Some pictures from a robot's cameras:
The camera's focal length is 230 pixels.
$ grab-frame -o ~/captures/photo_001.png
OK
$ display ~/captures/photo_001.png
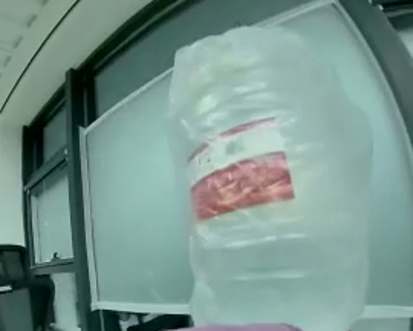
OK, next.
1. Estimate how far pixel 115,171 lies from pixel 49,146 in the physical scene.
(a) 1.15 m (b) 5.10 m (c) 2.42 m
a
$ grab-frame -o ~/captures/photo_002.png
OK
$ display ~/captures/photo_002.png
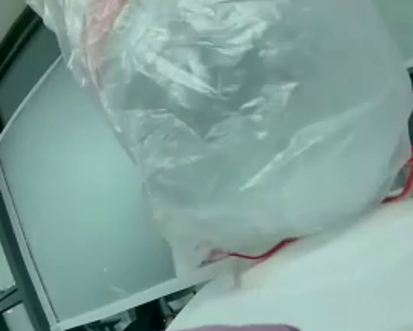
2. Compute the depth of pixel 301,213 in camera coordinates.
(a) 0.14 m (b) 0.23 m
a
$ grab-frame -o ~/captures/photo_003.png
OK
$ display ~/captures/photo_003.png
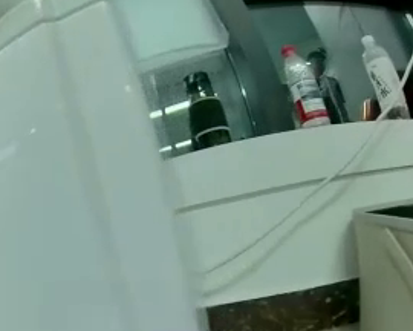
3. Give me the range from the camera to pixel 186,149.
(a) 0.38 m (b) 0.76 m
b
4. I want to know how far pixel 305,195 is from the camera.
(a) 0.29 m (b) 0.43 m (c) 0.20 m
b
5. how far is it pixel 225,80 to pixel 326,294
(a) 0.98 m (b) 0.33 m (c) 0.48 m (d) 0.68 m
d
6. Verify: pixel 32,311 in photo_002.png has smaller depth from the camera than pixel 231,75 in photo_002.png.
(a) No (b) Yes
a
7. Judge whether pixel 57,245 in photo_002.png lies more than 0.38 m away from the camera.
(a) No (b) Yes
b
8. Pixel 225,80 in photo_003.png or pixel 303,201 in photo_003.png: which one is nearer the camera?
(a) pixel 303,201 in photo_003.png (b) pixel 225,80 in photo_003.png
a
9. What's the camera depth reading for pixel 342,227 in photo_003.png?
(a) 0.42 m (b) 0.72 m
a
